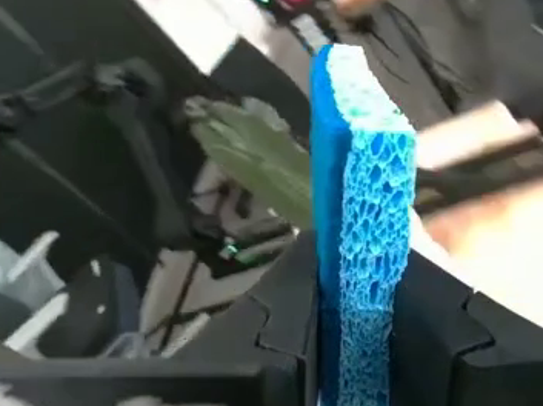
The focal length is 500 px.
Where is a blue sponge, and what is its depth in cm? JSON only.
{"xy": [362, 128], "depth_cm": 7.3}
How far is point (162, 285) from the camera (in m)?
2.898
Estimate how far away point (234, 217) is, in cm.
295.9
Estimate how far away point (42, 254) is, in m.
2.374
